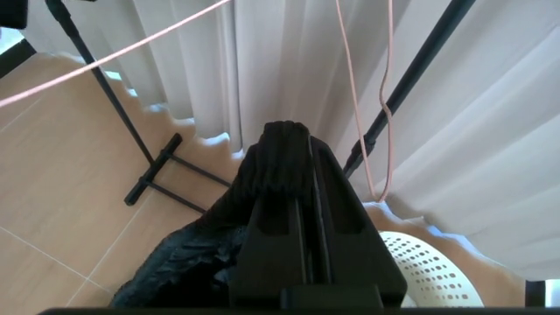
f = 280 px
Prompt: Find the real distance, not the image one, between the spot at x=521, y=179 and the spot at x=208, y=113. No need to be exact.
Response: 1.1 m.

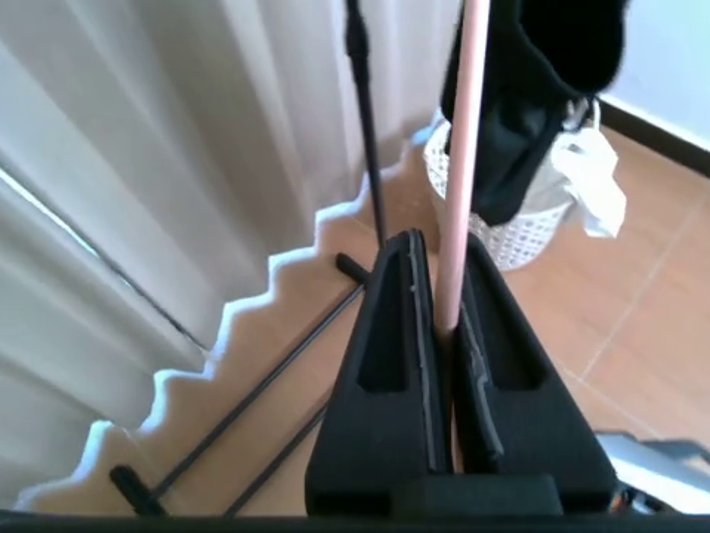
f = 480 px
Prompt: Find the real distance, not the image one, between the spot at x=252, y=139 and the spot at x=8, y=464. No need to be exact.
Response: 0.9 m.

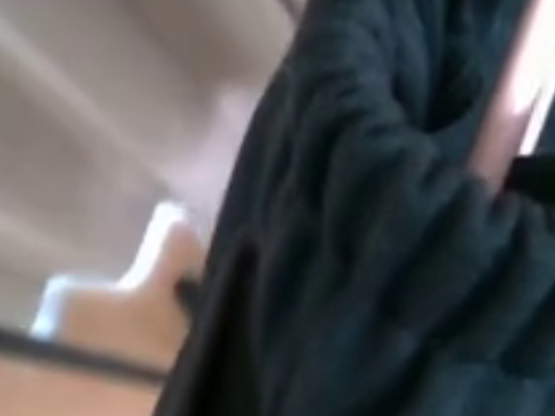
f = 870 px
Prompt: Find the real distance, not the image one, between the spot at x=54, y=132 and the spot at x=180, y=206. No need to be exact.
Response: 0.3 m.

